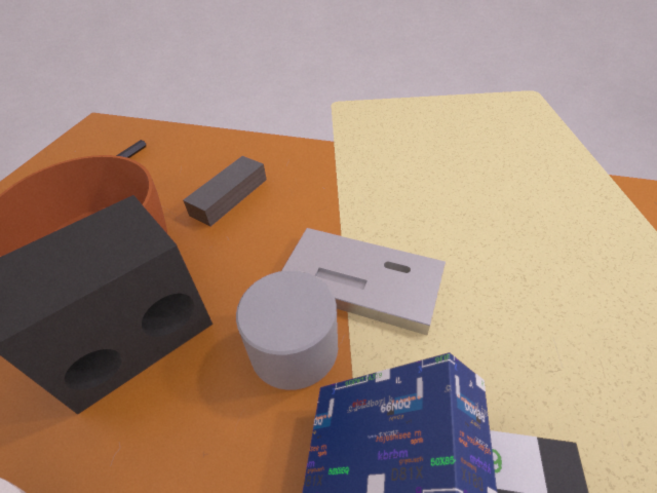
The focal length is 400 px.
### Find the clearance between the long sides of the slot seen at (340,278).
0.009 m.

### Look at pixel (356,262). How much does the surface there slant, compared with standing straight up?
90°.

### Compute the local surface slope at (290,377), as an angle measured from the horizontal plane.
90°.

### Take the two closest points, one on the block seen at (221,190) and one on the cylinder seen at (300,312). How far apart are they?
0.112 m.

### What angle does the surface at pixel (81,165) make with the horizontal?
88°.

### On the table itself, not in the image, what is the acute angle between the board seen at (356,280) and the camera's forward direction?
67°.

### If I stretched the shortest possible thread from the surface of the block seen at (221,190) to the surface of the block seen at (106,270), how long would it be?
0.056 m.

